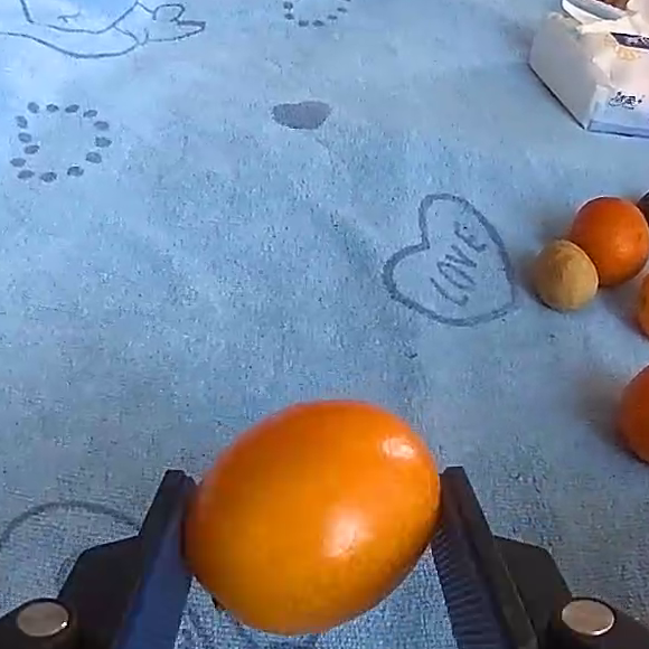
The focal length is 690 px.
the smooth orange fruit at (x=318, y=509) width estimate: 4.1cm
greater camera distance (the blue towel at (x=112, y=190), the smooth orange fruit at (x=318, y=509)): the blue towel
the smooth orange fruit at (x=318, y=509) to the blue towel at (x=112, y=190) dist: 22.2cm
